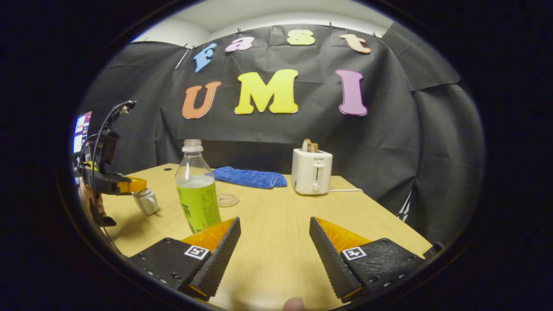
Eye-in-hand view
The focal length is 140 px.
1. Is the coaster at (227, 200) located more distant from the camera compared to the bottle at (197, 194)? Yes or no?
Yes.
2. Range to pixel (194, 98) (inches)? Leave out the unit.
28.8
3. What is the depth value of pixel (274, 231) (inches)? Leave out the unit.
10.0
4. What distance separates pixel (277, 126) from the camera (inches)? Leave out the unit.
25.6
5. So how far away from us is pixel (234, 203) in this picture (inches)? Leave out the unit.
14.6
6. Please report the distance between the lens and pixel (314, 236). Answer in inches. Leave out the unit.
4.6
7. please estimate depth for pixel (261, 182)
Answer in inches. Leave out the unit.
21.0
